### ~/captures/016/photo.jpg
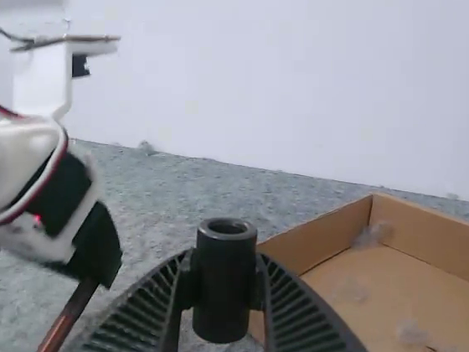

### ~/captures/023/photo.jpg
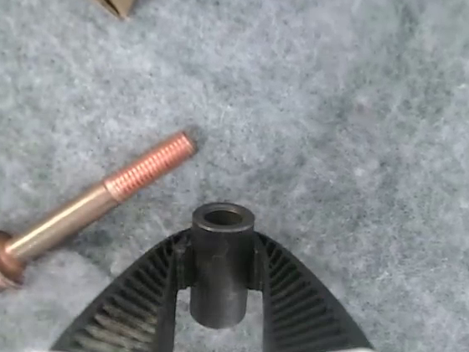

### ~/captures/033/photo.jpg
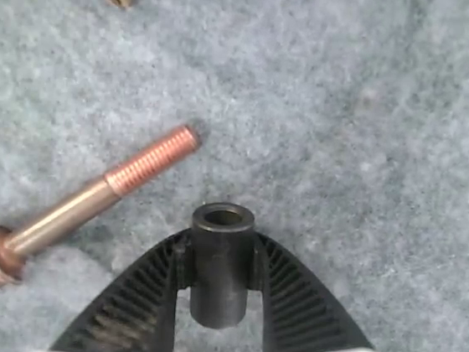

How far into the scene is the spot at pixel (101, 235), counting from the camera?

13 centimetres.

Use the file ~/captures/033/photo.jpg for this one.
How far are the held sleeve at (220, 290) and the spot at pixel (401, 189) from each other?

7 centimetres.

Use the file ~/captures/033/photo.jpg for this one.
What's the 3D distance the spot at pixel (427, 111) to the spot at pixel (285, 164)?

5 centimetres.

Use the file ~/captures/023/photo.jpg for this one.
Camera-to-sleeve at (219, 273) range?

11 centimetres.

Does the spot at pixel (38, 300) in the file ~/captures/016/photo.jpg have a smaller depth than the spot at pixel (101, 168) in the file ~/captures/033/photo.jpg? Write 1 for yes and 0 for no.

0

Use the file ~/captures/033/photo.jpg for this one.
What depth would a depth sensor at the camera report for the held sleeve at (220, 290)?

11 centimetres.

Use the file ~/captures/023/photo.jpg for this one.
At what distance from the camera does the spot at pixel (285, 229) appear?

13 centimetres.

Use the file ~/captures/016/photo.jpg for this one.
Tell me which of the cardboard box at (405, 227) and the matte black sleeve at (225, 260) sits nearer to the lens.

The matte black sleeve.

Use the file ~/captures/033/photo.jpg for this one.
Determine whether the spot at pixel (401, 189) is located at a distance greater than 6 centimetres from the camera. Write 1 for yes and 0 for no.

1

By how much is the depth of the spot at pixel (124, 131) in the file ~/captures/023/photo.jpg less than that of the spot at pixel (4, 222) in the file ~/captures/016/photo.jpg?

2 centimetres.

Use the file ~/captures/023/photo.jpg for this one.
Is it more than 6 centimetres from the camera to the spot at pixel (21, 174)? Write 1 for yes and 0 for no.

1

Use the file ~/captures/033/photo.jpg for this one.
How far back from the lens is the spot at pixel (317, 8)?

12 centimetres.

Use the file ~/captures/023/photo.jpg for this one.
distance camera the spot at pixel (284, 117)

13 centimetres.

